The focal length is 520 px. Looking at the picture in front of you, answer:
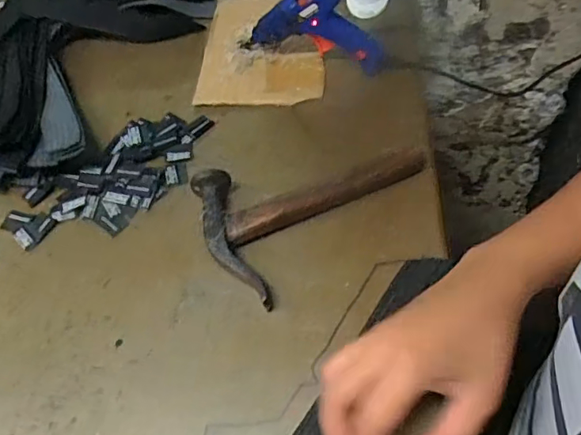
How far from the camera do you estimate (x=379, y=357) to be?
0.970ft

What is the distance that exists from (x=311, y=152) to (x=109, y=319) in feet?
0.715

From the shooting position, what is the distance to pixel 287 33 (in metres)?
0.491

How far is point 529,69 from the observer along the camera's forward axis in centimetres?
59.4

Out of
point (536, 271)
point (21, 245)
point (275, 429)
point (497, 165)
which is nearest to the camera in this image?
point (536, 271)

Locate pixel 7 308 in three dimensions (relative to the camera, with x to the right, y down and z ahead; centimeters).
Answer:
(-21.6, 6.7, 42.3)

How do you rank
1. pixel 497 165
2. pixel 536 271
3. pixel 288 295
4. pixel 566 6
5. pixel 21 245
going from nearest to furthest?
1. pixel 536 271
2. pixel 288 295
3. pixel 21 245
4. pixel 566 6
5. pixel 497 165

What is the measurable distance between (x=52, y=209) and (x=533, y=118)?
1.934ft

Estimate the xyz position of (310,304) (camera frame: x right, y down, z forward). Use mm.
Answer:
(16, 62, 387)

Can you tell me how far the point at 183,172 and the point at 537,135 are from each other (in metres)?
0.514

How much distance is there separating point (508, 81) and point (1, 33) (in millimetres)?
586

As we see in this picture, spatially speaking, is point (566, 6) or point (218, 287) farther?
point (566, 6)

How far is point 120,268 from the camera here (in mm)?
426

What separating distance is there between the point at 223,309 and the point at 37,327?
139 millimetres

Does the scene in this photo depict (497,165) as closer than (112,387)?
No

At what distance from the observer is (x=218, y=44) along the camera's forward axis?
21.89 inches

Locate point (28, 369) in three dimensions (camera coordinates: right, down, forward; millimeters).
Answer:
(-184, 105, 393)

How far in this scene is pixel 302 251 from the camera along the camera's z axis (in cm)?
40.8

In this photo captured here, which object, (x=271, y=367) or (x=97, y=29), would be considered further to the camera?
(x=97, y=29)

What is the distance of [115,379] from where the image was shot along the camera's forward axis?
38.1 cm

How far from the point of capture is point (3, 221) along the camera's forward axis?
1.522 ft

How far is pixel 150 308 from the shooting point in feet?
1.330

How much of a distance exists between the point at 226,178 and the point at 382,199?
0.422 feet
